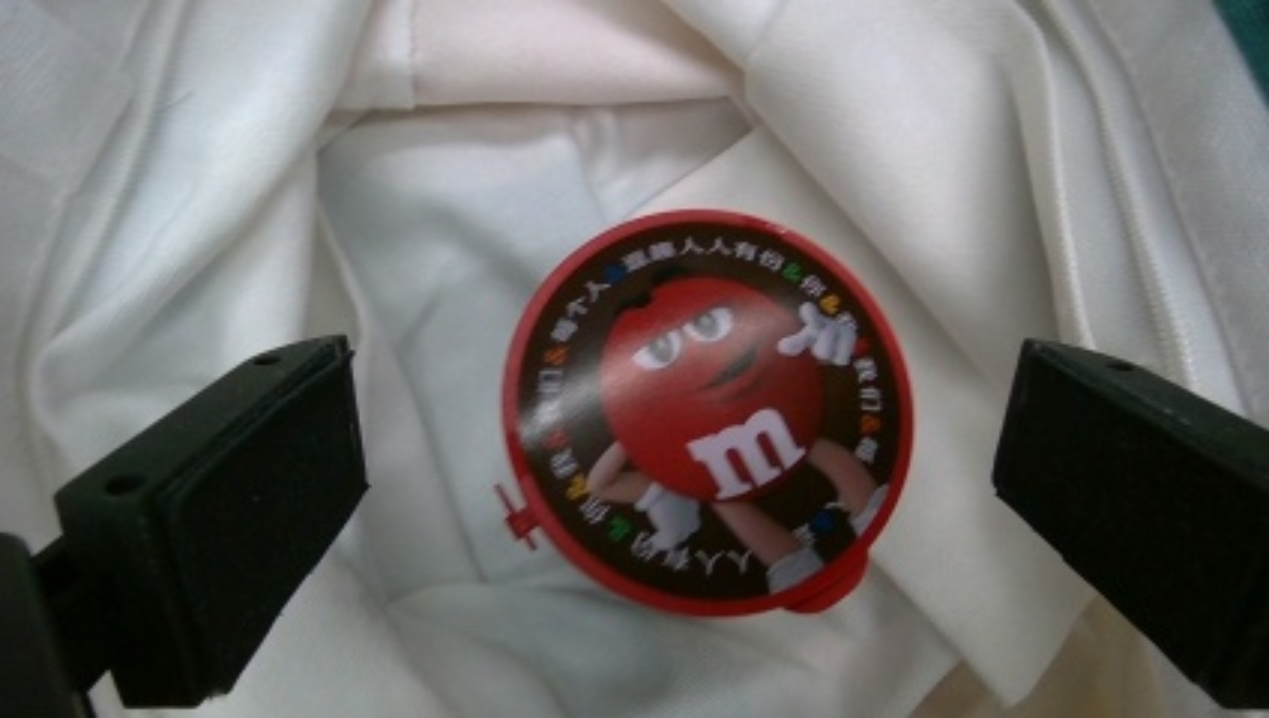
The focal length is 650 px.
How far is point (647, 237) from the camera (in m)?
0.11
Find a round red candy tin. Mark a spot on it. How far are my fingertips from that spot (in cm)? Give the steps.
Where the fingertips would meet: pixel (692, 370), depth ≈ 11.2 cm
Round red candy tin: pixel (707, 405), depth ≈ 9.8 cm
Ahead = object depth - fingertip depth = 9.8 - 11.2 = -1.4 cm
Right of the fingertips ≈ 0.1 cm
Down from the fingertips ≈ 0.5 cm
Straight-line distance = sqrt(ahead^2 + right^2 + down^2) = sqrt((-1.4)^2 + 0.1^2 + 0.5^2) = 1.5 cm
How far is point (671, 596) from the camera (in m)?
0.09
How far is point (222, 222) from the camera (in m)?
0.13
